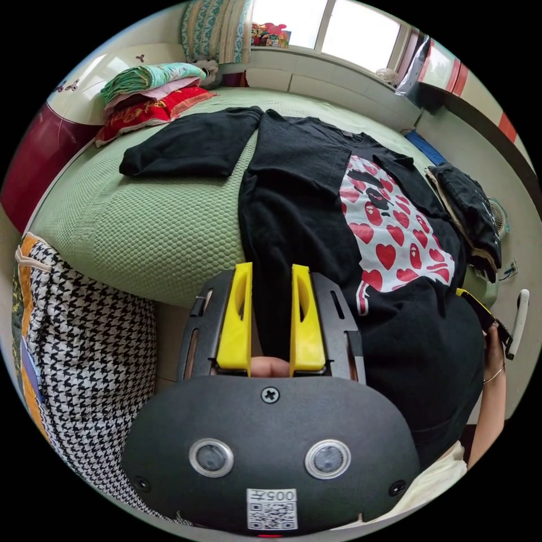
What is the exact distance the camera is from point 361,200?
21.2cm

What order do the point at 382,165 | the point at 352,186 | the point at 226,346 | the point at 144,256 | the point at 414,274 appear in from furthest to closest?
the point at 382,165, the point at 352,186, the point at 414,274, the point at 144,256, the point at 226,346

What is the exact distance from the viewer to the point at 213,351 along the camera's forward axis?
0.065 metres

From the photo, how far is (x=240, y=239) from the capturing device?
177mm

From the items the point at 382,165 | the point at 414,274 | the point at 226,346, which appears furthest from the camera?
the point at 382,165

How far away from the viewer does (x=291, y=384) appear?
1.96 inches

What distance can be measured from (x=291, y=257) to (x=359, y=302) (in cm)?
9.6

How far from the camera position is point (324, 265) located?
0.178 m

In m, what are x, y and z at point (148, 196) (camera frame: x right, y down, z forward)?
(-0.185, -0.117, 0.172)

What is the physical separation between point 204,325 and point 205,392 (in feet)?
0.118

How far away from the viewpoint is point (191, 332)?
72mm

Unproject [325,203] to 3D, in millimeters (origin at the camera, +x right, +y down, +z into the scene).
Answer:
(74, -102, 202)

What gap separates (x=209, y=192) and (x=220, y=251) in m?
0.089

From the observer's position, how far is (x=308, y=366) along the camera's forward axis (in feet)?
0.205

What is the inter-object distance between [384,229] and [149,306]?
0.641 meters

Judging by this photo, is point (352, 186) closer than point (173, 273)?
No

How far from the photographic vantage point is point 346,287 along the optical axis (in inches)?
6.99

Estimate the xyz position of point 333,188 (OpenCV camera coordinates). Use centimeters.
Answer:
(9.3, -13.4, 21.1)

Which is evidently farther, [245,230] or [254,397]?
[245,230]

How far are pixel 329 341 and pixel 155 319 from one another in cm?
60.4

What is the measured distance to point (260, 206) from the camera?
18.5 centimetres

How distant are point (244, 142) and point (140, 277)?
0.889 feet

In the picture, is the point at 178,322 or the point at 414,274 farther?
the point at 178,322
